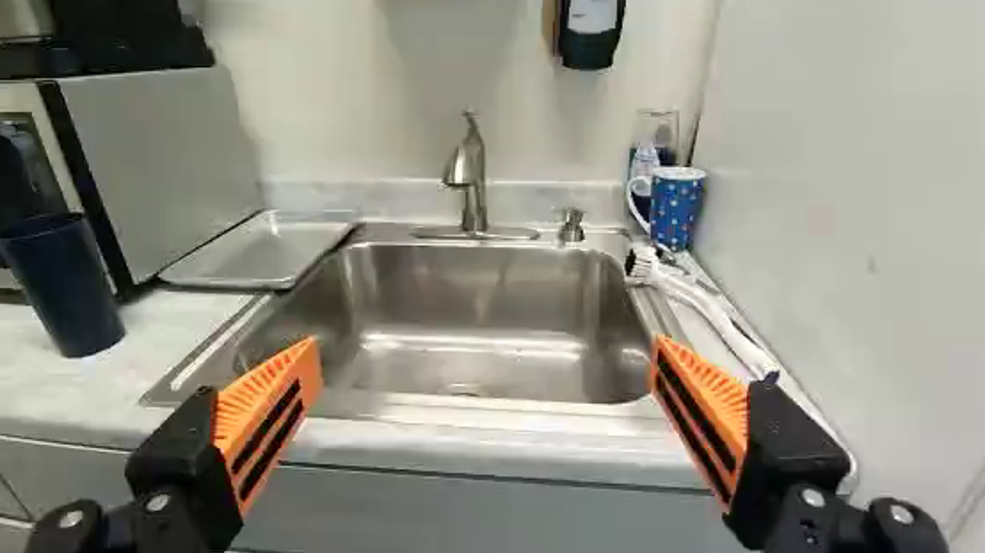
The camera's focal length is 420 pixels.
<question>Of the two, the shallow metal tray and the tapered navy cup, which one is farther back? Use a full sentence.</question>
<answer>Of the shallow metal tray and the tapered navy cup, the one farther from the camera is the shallow metal tray.</answer>
<question>What's the straight distance from the shallow metal tray over to the tapered navy cup? Use a full sentence.</question>
<answer>The direct distance between the shallow metal tray and the tapered navy cup works out to 32.5 cm.</answer>
<question>Can you estimate how long the tapered navy cup is? Use a full sentence.</question>
<answer>Physically, the tapered navy cup is about 18.2 cm in length.</answer>
